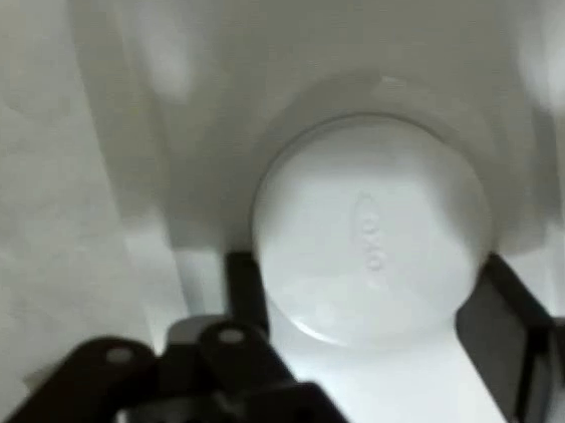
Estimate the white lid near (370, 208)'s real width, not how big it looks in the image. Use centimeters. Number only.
5.1
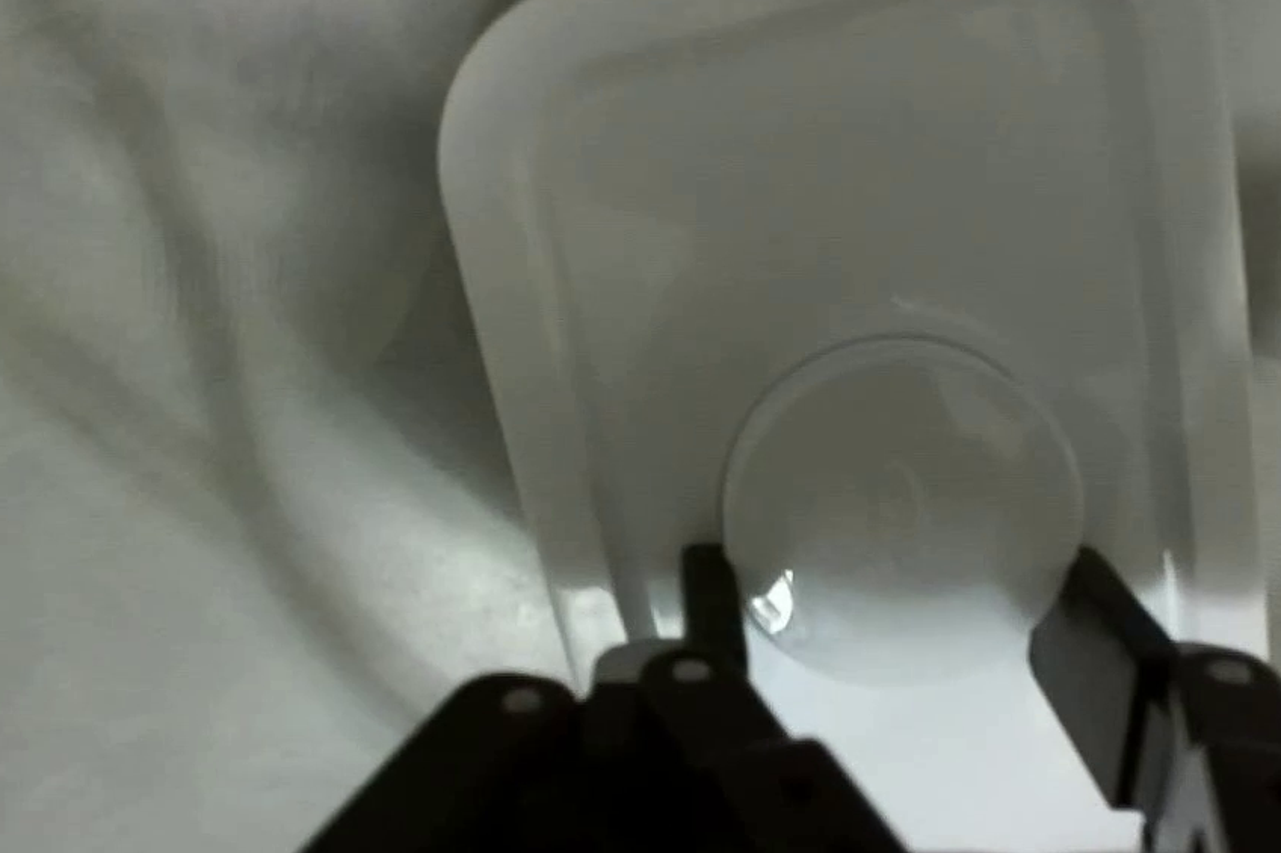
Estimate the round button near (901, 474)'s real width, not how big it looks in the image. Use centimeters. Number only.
5.0
